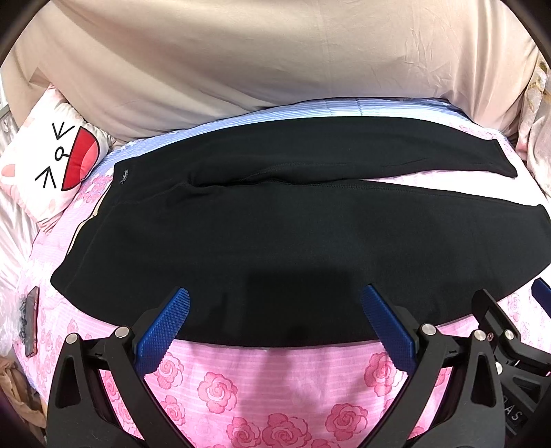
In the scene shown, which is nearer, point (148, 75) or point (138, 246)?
point (138, 246)

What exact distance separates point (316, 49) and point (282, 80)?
9.5 cm

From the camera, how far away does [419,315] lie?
141 millimetres

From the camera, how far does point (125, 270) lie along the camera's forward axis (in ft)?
0.690

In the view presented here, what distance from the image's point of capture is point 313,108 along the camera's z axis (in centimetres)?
39.2

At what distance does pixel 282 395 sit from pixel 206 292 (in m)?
0.115

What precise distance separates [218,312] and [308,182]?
172 millimetres

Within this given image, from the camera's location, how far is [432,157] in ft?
0.816

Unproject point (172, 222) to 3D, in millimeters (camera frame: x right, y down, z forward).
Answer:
(-127, -5, 239)

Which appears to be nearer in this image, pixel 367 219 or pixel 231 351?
pixel 231 351

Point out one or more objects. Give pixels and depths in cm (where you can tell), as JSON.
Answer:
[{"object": "phone", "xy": [32, 321]}, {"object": "white cat-face pillow", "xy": [48, 165]}, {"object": "pink rose-print bed", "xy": [220, 389], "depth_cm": 13.3}, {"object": "beige sheet", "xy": [276, 59], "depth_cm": 27.9}]

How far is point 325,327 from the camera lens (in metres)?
0.155

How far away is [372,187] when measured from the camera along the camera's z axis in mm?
232

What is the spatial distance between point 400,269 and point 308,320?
99 mm

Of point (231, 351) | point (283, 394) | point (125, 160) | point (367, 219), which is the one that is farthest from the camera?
point (125, 160)

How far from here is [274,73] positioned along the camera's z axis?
1.024 feet

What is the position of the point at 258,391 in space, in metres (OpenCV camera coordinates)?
(-0.014, 0.131, 0.131)

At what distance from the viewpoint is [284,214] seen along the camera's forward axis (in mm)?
223
